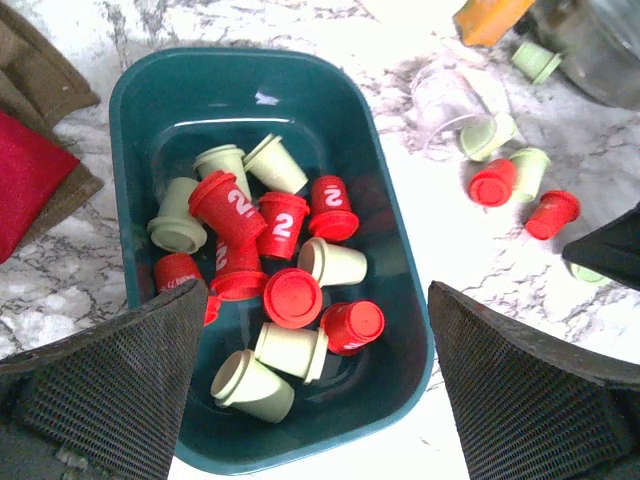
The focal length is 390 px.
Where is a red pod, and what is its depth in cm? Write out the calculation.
Position in the image: (285, 210)
Edges: (281, 258), (284, 193)
Size in pixels = sqrt((284 - 281)**2 + (258 - 193)**2) = 65 px
Physical size ~ 4.3 cm
Depth = focal length * physical size / size in pixels = 390 * 4.3 / 65 = 25.8 cm
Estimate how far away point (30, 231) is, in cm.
24.0
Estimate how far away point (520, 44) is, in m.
0.454
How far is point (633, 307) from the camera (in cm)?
38.8
